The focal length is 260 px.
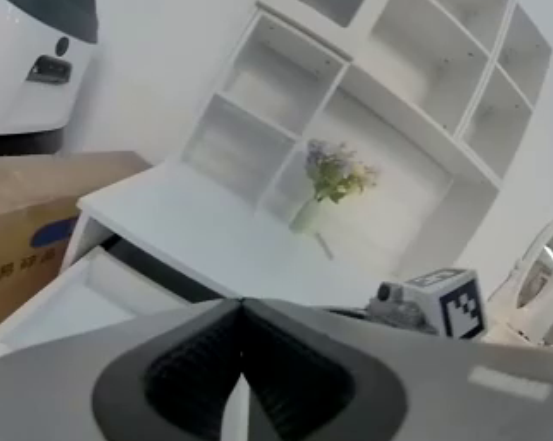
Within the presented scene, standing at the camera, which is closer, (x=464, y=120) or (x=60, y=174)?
(x=60, y=174)

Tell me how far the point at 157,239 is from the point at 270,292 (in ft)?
0.679

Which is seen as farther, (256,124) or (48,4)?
(256,124)

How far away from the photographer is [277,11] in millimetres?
530

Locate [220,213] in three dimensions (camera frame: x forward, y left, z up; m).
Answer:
(0.621, 0.135, 0.015)

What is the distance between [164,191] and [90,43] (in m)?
0.536

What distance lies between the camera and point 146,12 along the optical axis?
27.16 inches

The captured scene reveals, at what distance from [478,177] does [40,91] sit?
139.3 cm

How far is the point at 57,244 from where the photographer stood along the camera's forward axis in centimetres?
45.5

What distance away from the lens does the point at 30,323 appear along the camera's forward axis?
0.262m

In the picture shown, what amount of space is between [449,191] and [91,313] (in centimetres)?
124.4

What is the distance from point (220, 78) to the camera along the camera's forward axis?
0.589 m

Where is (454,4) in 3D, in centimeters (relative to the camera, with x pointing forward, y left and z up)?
(74.2, -76.4, 83.1)

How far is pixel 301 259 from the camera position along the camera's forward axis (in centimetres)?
68.3

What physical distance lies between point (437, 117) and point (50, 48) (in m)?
1.175

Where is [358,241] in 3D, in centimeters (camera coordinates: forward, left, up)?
(105.5, -33.0, -8.7)

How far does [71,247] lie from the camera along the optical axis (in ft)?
1.178

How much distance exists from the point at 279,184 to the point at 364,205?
351 millimetres

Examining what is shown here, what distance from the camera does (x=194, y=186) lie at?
0.674 m

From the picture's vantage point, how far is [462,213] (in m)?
0.901

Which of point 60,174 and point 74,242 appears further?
point 60,174

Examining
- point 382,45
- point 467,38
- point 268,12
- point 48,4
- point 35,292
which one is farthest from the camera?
point 382,45

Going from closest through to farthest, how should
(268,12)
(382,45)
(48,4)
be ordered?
(48,4)
(268,12)
(382,45)
